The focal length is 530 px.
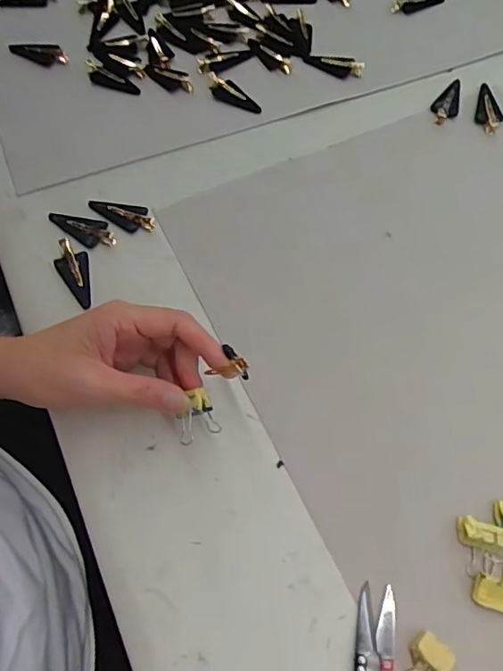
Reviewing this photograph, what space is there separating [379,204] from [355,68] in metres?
0.18

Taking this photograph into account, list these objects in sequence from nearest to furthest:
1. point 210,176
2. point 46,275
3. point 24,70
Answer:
point 46,275
point 210,176
point 24,70

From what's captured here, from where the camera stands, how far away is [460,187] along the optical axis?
450 mm

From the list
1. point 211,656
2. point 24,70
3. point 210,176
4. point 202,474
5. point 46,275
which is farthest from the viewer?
point 24,70

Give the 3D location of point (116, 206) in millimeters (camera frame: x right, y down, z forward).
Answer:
(-114, -109, 453)

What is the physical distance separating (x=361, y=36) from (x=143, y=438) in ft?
1.53

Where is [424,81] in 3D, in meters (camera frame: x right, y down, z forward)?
(0.174, -0.255, 0.537)

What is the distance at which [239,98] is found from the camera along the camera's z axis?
1.707ft

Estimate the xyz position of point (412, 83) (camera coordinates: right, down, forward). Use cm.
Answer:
(16.2, -25.3, 53.8)

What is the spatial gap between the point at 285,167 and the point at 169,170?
104 mm

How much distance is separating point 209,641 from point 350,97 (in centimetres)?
48.0

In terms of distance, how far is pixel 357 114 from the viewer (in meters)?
0.51

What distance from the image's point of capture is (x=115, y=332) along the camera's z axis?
0.33 m

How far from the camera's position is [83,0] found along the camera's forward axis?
570mm

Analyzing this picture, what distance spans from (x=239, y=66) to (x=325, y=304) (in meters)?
0.26

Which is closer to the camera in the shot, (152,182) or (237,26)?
(152,182)

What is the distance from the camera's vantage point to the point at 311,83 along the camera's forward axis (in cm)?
54.1

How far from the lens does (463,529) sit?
34.2 centimetres

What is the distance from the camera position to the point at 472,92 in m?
0.53

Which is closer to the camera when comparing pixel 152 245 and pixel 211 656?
pixel 211 656

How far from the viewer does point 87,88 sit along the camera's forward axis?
0.53m

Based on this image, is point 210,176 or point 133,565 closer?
point 133,565

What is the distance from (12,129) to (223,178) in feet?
0.69
